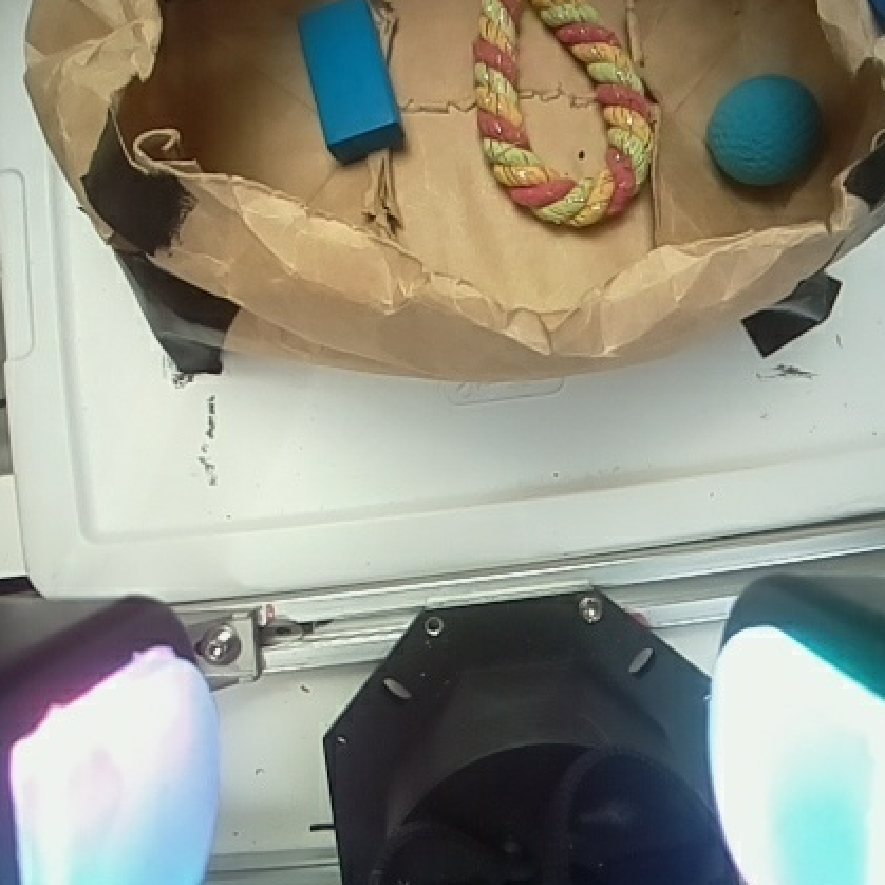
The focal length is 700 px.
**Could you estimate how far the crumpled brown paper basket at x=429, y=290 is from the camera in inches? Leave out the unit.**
6.1

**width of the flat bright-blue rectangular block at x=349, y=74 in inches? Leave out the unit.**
1.2

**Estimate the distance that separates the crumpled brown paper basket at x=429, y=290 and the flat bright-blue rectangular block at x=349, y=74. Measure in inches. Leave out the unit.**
6.0

